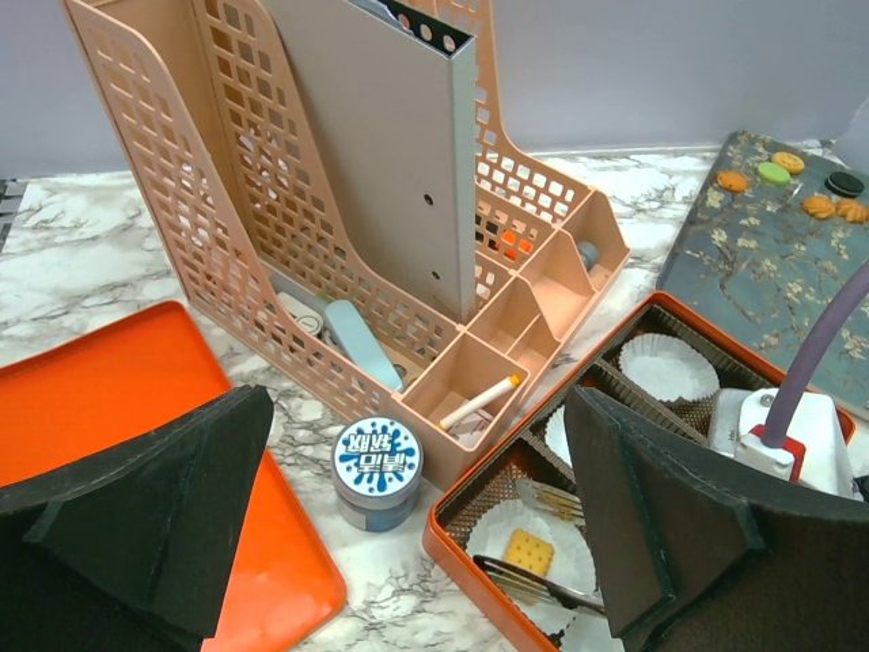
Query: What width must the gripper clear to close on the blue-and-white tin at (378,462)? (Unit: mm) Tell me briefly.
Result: I'd say 60 mm.
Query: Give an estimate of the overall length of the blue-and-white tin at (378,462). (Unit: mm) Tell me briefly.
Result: around 87 mm
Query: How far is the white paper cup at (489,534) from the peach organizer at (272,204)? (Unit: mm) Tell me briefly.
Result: Around 329 mm, point to point.
